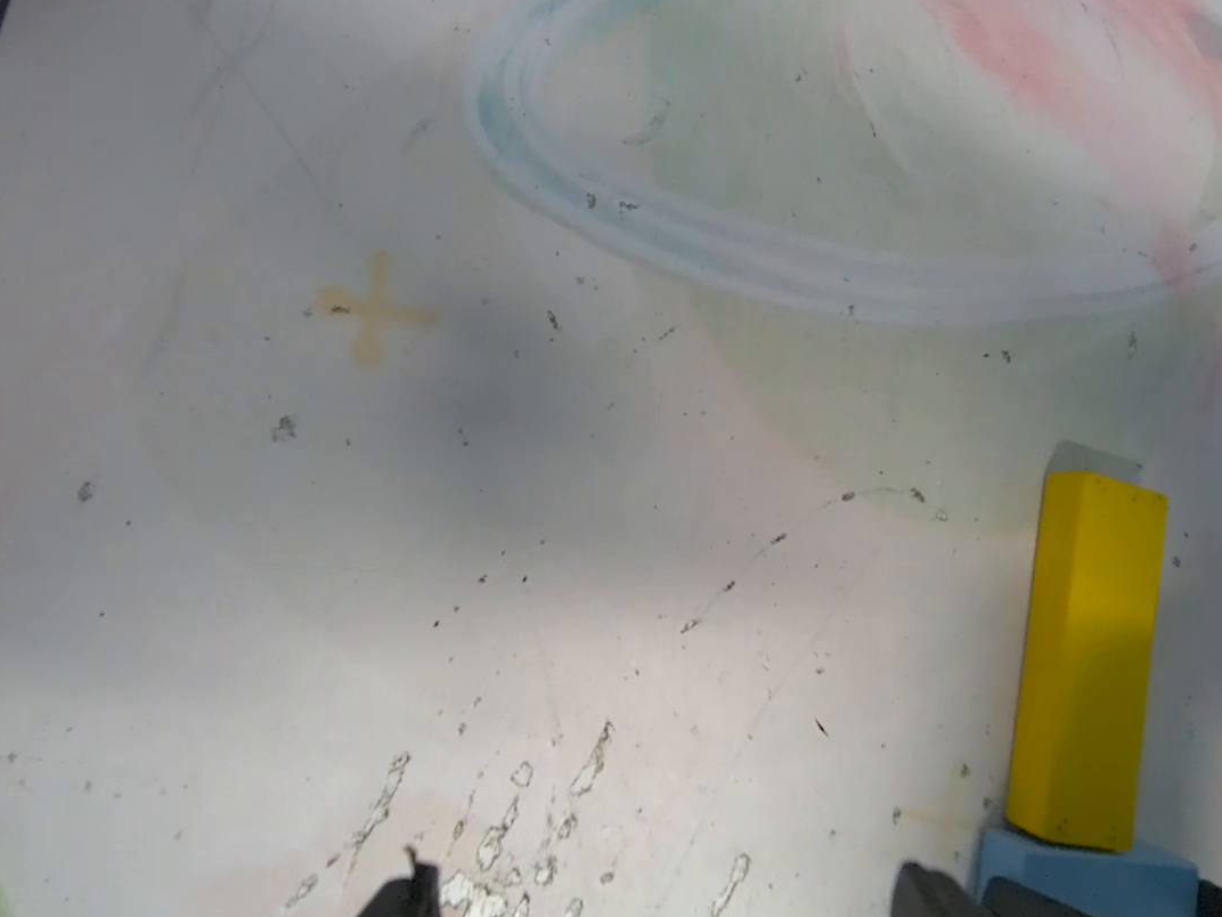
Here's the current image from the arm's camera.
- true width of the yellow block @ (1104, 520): 3.2 centimeters
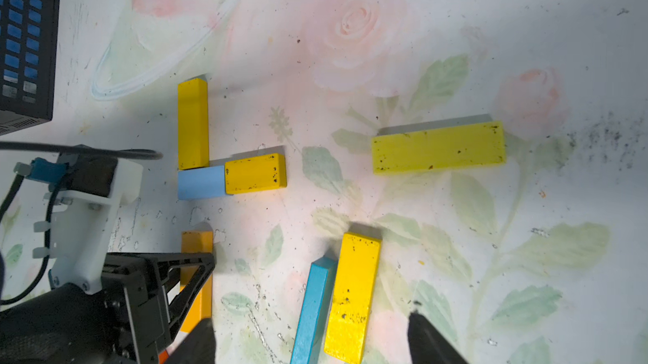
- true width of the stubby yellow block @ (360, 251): 3.0 centimeters
